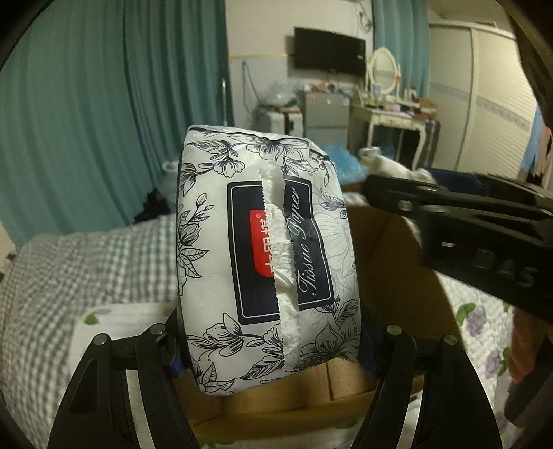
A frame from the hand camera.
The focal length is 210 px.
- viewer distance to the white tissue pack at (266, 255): 70 mm
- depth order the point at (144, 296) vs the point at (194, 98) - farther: the point at (194, 98)
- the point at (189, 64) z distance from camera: 1294 mm
